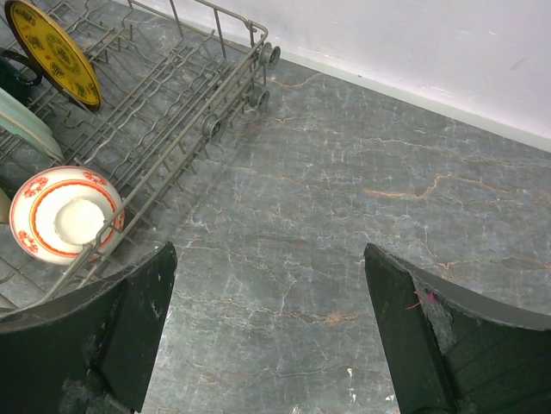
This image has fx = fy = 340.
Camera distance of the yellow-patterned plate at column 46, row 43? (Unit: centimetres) Looks like 44.9 cm.
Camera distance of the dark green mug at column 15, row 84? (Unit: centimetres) Looks like 47.5 cm.
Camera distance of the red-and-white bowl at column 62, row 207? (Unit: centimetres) Looks like 33.7 cm.
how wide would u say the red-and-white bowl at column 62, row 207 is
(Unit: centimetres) About 9.1 cm across.
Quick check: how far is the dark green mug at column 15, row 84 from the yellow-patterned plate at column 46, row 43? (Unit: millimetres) Best guess: 81 mm.
